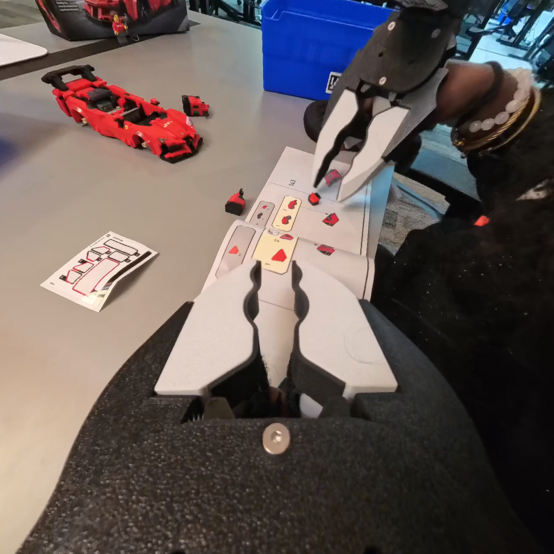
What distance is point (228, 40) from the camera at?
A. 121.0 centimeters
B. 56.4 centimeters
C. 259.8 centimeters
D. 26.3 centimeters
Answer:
B
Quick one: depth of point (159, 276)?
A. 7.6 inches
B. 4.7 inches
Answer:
A
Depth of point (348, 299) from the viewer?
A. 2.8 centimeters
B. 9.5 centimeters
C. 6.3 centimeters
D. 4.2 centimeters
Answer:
B
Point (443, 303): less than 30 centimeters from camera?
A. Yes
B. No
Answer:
A
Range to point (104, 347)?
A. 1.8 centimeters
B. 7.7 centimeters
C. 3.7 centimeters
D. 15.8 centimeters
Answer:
D
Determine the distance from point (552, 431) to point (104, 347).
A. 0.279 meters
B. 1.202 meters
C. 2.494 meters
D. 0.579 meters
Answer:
A
